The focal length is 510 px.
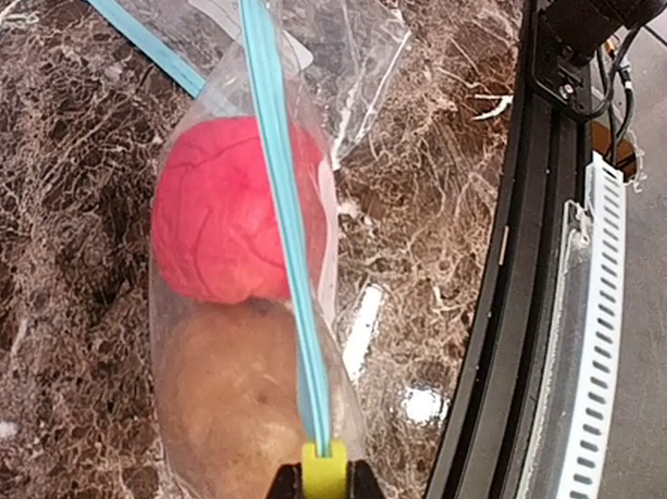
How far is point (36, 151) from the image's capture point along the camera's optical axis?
22.4cm

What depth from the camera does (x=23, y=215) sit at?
8.33 inches

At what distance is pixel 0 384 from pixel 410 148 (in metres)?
0.261

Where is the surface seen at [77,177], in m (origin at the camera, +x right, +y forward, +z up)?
(-0.126, 0.228, 0.034)

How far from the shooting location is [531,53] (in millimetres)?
403

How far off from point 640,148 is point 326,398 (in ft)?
1.514

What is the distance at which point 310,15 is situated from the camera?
1.067 ft

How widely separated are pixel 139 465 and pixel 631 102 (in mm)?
490

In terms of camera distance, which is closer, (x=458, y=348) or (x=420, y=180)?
(x=458, y=348)

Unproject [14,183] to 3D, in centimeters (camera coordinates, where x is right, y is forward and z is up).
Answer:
(-15.5, 21.4, 3.0)

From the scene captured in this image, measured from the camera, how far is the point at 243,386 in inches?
6.15

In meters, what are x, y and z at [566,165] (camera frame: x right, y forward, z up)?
(0.182, 0.370, 0.063)

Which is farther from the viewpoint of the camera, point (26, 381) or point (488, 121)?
point (488, 121)

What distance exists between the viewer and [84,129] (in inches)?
9.37

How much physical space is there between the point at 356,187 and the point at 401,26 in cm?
15.4

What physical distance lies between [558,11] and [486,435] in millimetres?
366

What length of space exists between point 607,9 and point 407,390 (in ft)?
1.159

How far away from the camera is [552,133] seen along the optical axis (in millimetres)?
387

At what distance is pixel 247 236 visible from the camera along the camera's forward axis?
0.150 metres

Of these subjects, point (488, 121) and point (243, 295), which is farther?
point (488, 121)

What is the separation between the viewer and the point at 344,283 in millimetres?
263

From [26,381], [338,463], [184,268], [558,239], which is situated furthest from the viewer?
[558,239]

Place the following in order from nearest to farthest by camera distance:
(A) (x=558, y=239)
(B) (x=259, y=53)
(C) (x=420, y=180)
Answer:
(B) (x=259, y=53)
(C) (x=420, y=180)
(A) (x=558, y=239)
